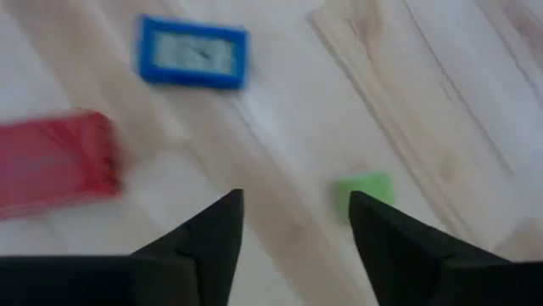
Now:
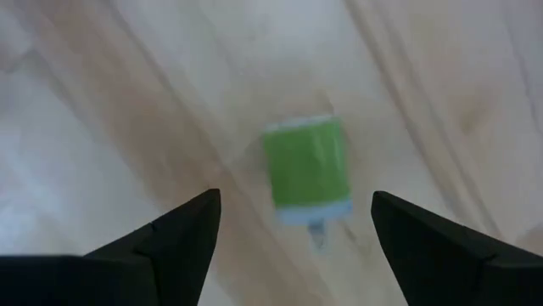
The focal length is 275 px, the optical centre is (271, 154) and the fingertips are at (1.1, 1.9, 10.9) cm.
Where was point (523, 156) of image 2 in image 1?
[482, 191]
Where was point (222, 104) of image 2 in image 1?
[305, 169]
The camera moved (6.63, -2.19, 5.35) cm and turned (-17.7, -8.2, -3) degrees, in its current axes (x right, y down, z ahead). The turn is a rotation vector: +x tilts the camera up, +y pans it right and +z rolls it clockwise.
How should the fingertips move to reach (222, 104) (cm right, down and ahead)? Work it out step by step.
In image 1: (305, 169)
Lens distortion: small
With the camera's turn undone = (305, 169) rotated by (17.7, 8.2, 3) degrees = (349, 85)
Shift in x = 349 − 222 = 127 px
Pixels from centre = 349 − 271 = 78 px
Depth = (focal length × move right − pixels from centre × move ahead) / shift = (275 × 6.63 − 78 × 5.35) / 127 = (1823.25 − 417.3) / 127 = 1405.95 / 127 = 11.1 cm
Right of the camera = (x − centre x) × depth / focal length = (222 − 271) × 11.1 / 275 = -2.0 cm
Down from the camera = (y − centre y) × depth / focal length = (104 − 154) × 11.1 / 275 = -2.0 cm
Offset = (right, down, depth) − fingertips = (-2.0, -2.0, 11.1) − (1.1, 1.9, 10.9) = (-3.1, -3.9, 0.2) cm
Between the fingers? no
